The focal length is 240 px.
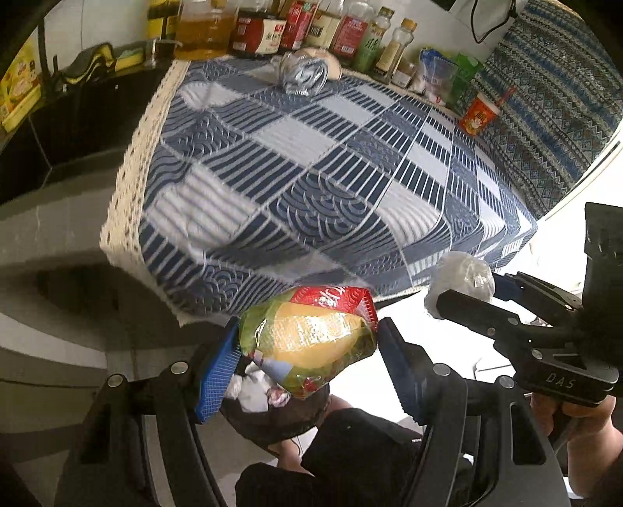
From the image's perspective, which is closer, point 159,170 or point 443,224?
point 159,170

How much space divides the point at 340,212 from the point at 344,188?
0.098 feet

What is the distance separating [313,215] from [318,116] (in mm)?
176

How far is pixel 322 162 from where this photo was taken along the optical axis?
238 millimetres

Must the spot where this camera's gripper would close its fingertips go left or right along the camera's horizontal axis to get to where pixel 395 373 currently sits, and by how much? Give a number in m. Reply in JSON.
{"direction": "right", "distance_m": 0.033}

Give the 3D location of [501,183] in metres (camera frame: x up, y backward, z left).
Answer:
(0.192, -0.441, -0.473)

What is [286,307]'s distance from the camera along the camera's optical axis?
4.03 inches

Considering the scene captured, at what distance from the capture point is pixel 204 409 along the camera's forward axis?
0.201ft

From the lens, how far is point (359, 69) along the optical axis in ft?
1.49

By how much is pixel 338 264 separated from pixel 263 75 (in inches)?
13.20

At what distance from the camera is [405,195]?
0.26 metres

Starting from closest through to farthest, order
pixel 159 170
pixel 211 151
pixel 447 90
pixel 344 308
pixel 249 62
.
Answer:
pixel 344 308 < pixel 159 170 < pixel 211 151 < pixel 249 62 < pixel 447 90

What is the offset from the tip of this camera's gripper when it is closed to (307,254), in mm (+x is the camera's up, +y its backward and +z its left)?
(41, -100, 5)

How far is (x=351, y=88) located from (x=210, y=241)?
40.8 cm

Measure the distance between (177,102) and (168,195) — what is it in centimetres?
16.6

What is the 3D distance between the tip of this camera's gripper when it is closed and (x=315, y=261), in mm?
129

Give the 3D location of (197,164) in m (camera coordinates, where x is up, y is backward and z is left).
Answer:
(0.085, -0.185, 0.102)

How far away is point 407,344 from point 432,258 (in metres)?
0.29

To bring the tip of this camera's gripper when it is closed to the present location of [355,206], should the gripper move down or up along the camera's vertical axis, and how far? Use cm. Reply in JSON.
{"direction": "up", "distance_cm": 8.5}

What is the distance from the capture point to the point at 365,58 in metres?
0.43

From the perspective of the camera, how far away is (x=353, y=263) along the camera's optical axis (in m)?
0.29

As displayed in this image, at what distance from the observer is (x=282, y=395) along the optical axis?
0.48 metres

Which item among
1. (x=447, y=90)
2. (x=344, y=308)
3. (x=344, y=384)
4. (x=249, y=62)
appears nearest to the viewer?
(x=344, y=308)

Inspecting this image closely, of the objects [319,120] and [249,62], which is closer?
[319,120]

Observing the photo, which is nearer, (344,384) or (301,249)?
(301,249)

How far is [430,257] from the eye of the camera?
328mm

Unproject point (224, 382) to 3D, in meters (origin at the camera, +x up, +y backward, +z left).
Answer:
(-0.049, -0.083, 0.036)
